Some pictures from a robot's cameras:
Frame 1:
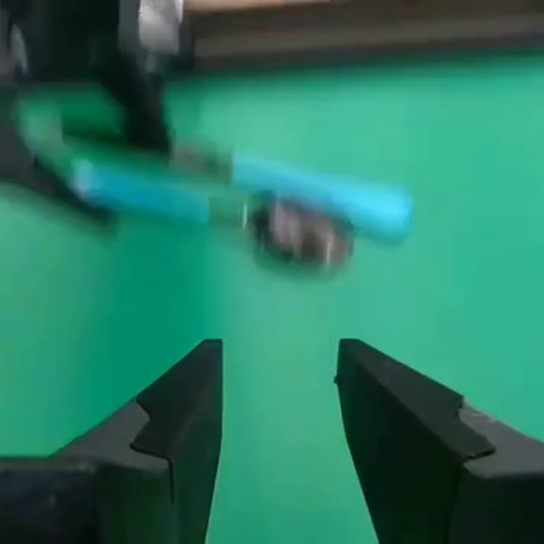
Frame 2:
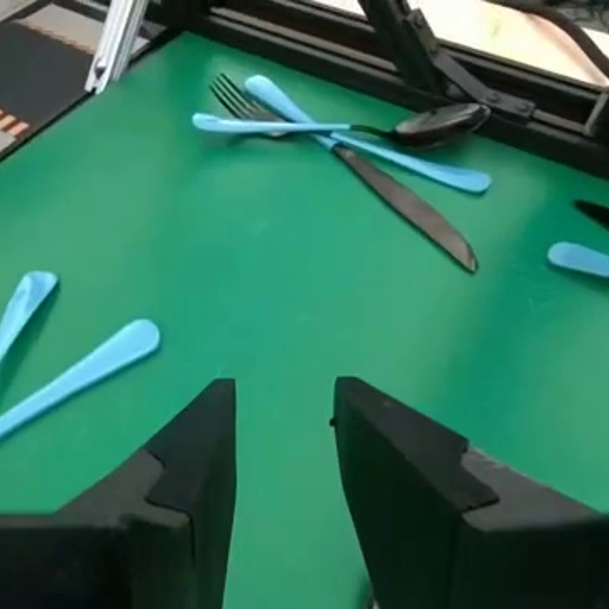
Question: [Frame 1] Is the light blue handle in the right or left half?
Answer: right

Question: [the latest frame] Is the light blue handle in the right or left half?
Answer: left

